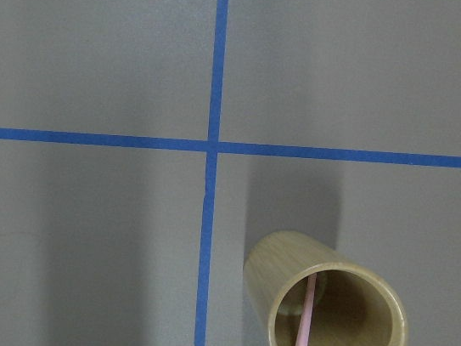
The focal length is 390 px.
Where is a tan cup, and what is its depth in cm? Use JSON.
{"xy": [360, 328], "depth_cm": 27.0}
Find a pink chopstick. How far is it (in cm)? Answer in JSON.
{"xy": [301, 345], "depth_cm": 24.2}
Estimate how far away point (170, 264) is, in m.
0.357
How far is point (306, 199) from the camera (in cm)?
35.6
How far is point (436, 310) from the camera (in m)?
0.356
